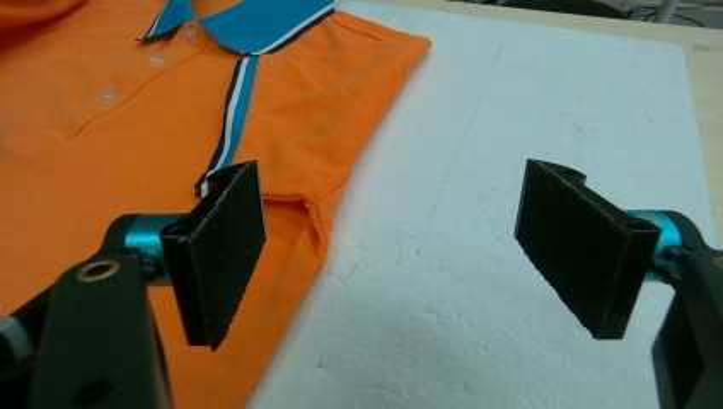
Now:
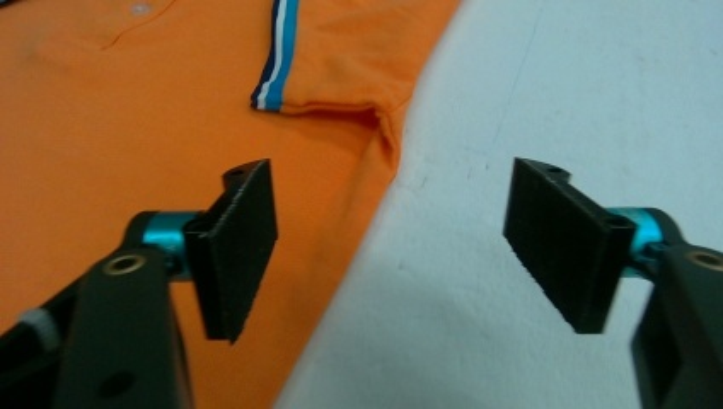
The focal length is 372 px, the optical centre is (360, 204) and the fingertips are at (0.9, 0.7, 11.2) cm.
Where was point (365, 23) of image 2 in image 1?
[311, 105]
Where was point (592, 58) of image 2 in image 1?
[532, 130]
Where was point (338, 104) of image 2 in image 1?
[273, 195]
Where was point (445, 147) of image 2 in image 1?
[378, 232]
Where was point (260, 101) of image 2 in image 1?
[203, 189]
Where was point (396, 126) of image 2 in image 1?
[325, 217]
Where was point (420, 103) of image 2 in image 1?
[355, 188]
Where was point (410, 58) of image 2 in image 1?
[348, 142]
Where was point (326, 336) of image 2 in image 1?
out of view
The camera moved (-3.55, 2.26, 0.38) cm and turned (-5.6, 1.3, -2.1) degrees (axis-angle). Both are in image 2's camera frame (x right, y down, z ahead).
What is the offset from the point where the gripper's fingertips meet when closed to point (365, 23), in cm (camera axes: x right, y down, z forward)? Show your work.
In image 1: (311, 105)
Lens distortion: small
With the camera's turn undone = (311, 105) rotated by (5.6, -1.3, 2.1) degrees = (305, 63)
Disparity in x = 305 - 365 = -60 px
Pixels from centre = 305 - 360 = -55 px
Depth = (focal length × move right - pixels from centre × move ahead) / disparity = (372 × (-3.55) - (-55) × 0.38) / (-60) = (-1320.6 - (-20.9)) / (-60) = -1299.7 / (-60) = 21.7 cm
Right of the camera = (x - centre x) × depth / focal length = (365 - 360) × 21.7 / 372 = 0.3 cm
Down from the camera = (y - centre y) × depth / focal length = (23 - 204) × 21.7 / 372 = -10.6 cm
From the fingertips = (right, down, depth) - fingertips = (0.3, -10.6, 21.7) - (0.9, 0.7, 11.2) = (-0.6, -11.3, 10.5) cm
Between the fingers? no
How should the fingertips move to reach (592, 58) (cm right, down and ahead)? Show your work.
In image 1: (532, 130)
Lens distortion: small
With the camera's turn undone = (532, 130) rotated by (5.6, -1.3, 2.1) degrees = (529, 99)
Disparity in x = 529 - 592 = -63 px
Pixels from centre = 529 - 360 = 169 px
Depth = (focal length × move right - pixels from centre × move ahead) / disparity = (372 × (-3.55) - 169 × 0.38) / (-63) = (-1320.6 - 64.22) / (-63) = -1384.82 / (-63) = 22.0 cm
Right of the camera ≈ 13.9 cm
Down from the camera ≈ -8.7 cm
From the fingertips = (right, down, depth) - fingertips = (13.9, -8.7, 22.0) - (0.9, 0.7, 11.2) = (13.0, -9.4, 10.8) cm
Between the fingers? no
